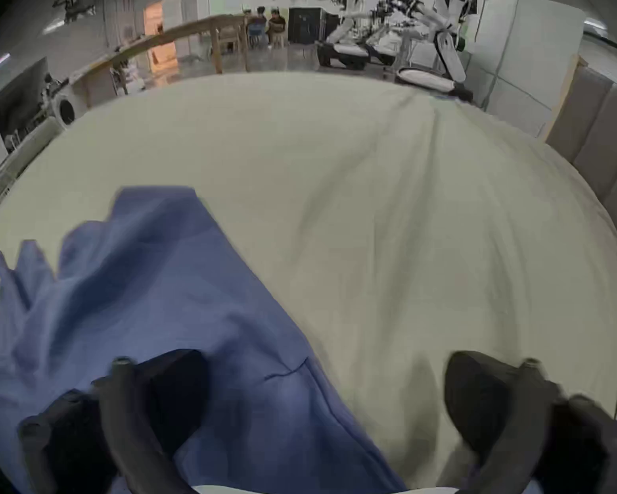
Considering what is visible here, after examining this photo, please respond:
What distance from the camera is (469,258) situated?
0.135m

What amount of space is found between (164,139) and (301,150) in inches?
8.01

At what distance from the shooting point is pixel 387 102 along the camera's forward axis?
344 millimetres

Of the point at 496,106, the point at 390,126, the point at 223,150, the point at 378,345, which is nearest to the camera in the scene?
the point at 378,345

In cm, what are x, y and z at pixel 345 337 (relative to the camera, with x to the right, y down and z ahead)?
(1.8, 4.7, 10.9)

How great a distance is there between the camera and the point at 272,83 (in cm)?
41.0

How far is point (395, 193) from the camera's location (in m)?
0.174

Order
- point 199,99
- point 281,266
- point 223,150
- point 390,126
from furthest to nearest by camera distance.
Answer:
point 199,99, point 390,126, point 223,150, point 281,266

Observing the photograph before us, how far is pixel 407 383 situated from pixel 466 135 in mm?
383

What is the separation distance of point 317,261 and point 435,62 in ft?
15.739

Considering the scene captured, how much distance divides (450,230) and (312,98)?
31.4cm

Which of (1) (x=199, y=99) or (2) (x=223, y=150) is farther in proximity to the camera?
(1) (x=199, y=99)

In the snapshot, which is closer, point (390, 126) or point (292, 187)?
point (292, 187)

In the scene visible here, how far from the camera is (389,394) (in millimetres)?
90

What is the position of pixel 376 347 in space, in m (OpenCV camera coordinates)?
(0.035, 0.052, 0.105)

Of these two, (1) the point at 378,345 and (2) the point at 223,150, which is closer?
(1) the point at 378,345

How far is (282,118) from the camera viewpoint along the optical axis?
27.0cm

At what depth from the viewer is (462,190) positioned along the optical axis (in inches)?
7.21

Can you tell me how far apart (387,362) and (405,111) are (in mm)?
384

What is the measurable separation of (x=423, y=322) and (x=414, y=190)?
119 millimetres

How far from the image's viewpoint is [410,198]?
17.1 cm

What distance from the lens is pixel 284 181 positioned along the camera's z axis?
0.594 feet

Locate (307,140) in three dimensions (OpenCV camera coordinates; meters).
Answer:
(-0.003, -0.115, 0.227)
